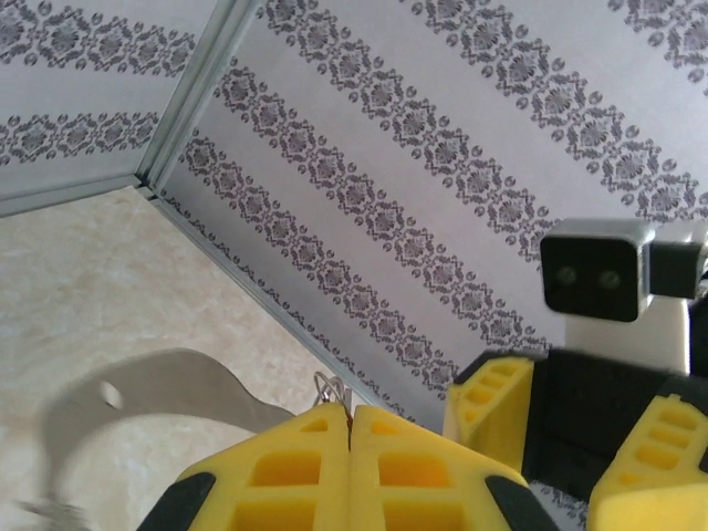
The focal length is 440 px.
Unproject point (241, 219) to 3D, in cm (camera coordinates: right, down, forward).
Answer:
(-17.9, -8.4, 74.2)

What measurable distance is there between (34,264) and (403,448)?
1.803 ft

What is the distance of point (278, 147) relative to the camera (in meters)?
0.67

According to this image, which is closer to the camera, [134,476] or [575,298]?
[575,298]

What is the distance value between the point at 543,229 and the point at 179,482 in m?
0.61

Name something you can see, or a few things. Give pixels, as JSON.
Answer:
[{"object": "keyring", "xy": [330, 391]}]

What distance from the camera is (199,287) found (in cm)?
62.2

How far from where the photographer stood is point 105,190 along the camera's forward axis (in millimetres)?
649

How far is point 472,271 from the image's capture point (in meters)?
0.64

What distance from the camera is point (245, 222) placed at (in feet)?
2.43

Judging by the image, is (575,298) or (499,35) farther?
(499,35)

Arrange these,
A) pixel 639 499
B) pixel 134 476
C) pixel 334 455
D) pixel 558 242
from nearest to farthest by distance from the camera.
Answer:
pixel 334 455, pixel 639 499, pixel 558 242, pixel 134 476

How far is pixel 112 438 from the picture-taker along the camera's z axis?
413 millimetres

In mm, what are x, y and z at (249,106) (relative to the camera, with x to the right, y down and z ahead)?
(-149, -250, 667)

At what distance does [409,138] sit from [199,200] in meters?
0.38

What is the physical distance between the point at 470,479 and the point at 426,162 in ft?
1.91

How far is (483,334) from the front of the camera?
66.9cm

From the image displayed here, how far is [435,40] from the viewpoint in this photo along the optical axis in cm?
55.2
